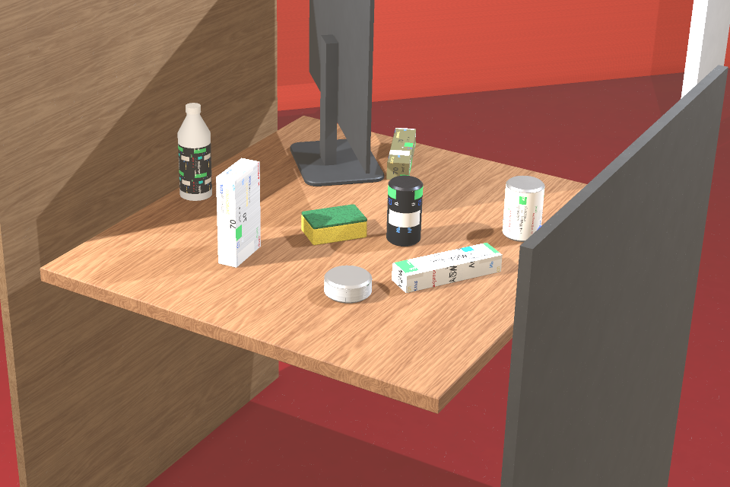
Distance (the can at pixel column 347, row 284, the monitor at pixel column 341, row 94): 0.57 m
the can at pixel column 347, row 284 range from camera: 2.50 m
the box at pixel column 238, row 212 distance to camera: 2.58 m
